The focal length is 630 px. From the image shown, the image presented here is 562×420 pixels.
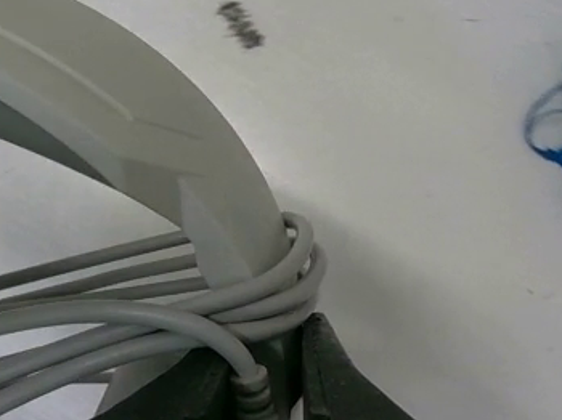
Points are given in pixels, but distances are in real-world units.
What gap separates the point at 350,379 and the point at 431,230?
0.223 metres

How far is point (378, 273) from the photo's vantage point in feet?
1.022

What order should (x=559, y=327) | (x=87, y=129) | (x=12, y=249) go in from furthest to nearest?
(x=12, y=249)
(x=559, y=327)
(x=87, y=129)

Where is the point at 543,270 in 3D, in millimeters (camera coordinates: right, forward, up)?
(129, 305, -30)

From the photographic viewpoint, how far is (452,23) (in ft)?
1.041

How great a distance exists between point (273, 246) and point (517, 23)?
23.6 cm

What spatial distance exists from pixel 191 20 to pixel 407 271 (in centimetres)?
16.8

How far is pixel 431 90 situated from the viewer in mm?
316

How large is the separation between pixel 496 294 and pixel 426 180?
2.60 inches

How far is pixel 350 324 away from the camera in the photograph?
31.1 cm

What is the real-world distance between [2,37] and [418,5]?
0.251m

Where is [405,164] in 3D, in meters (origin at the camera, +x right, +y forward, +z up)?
(0.062, 0.314, 0.023)

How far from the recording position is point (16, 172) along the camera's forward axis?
0.330 m

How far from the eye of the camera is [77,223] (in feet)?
1.068

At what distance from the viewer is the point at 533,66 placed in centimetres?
31.2

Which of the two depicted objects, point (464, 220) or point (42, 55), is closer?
point (42, 55)

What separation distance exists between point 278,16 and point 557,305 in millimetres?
200

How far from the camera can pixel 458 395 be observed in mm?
304

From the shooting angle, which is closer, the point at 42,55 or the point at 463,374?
the point at 42,55

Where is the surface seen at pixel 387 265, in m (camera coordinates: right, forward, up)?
(0.053, 0.311, -0.028)

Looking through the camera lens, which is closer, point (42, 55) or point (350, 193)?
point (42, 55)

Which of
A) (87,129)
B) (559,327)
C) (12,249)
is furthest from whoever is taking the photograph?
(12,249)

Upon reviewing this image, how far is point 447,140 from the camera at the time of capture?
31.3cm
